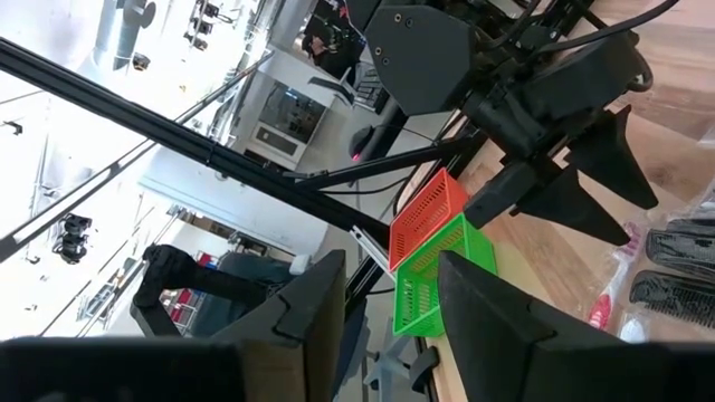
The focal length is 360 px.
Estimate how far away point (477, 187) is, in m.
0.552
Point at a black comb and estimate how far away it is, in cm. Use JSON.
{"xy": [678, 296], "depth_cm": 25.4}
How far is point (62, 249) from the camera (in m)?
4.478
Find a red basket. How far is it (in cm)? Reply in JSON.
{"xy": [438, 202], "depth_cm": 57.7}
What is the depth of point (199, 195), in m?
4.339
